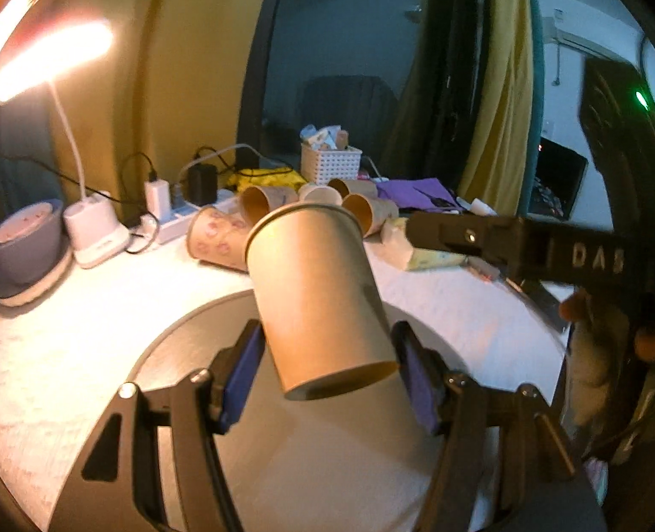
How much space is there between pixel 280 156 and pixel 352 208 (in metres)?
0.299

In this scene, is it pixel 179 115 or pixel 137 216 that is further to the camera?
pixel 137 216

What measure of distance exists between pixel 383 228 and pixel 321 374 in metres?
0.347

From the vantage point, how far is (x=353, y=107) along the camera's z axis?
2.315 feet

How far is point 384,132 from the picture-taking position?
0.921m

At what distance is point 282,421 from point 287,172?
389 millimetres

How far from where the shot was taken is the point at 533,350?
24.1 centimetres

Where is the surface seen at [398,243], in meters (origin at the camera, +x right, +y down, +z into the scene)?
(0.102, -0.031, 0.360)

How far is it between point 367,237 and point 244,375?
0.360 meters

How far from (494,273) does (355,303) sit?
1.155 ft

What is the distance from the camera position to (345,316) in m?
0.097

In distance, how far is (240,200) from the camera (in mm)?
412

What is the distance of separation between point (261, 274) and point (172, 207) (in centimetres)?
36.4

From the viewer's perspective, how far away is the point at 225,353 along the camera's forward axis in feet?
0.299

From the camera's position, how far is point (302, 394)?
0.099 metres

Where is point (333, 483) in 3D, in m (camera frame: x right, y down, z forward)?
(0.004, 0.146, 0.129)

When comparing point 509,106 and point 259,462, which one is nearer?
point 259,462

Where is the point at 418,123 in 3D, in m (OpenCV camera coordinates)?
(0.404, -0.632, 0.978)

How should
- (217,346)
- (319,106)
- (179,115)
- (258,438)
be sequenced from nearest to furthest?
(258,438), (217,346), (179,115), (319,106)

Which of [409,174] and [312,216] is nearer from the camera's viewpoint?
[312,216]

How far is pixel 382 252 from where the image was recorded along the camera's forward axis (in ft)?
1.281

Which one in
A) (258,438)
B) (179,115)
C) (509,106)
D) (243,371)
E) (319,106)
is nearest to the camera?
(243,371)

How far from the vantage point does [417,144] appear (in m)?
1.036
